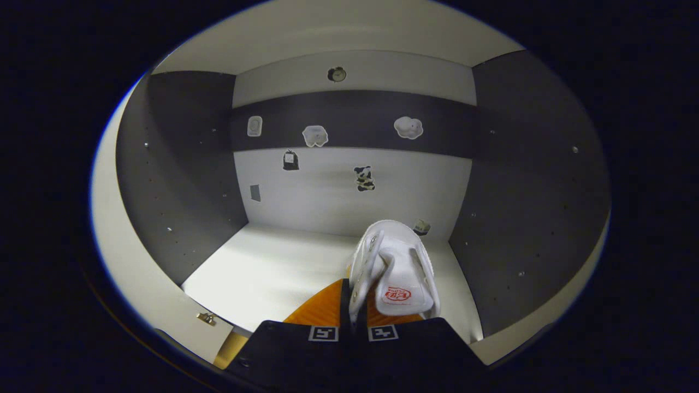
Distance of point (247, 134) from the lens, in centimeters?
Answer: Looks like 30.4 centimeters.
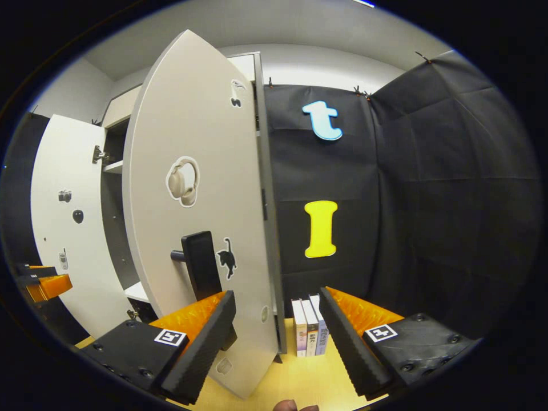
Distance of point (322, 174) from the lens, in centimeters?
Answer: Looks like 90.2 centimeters.
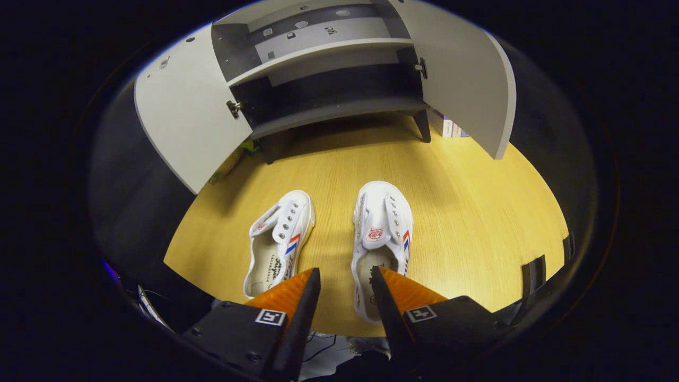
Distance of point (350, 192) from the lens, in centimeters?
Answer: Looks like 34.5 centimeters.
